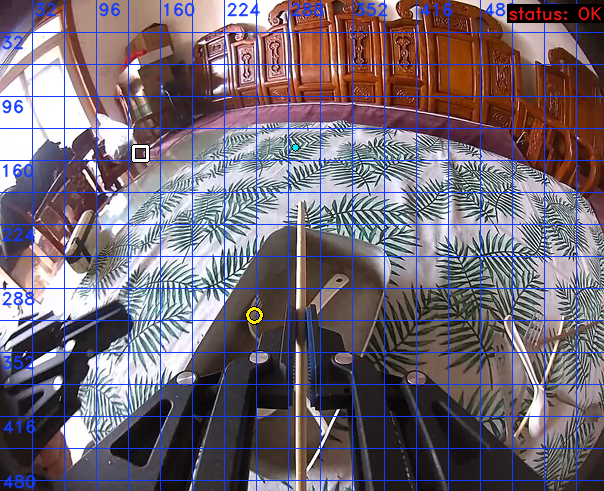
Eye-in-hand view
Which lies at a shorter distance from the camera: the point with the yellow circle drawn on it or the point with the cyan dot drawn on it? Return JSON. {"estimate": "point with the yellow circle drawn on it"}
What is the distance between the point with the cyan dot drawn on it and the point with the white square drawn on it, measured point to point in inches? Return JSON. {"estimate_in": 56.3}
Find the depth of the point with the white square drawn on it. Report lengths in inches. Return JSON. {"estimate_in": 48.5}
